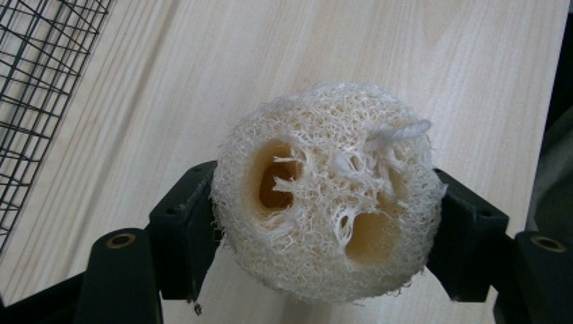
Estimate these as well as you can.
Question: Work out whether point (81, 168) or the loofah sponge located at (327, 193) is the more distant one.
Answer: Point (81, 168)

Question: What's the spatial distance between point (225, 184) and the loofah sponge located at (327, 193) in inches? Spell it out.
Answer: One inch

Question: What's the camera's distance to point (452, 62) in inches? Spell it out.
Answer: Six inches

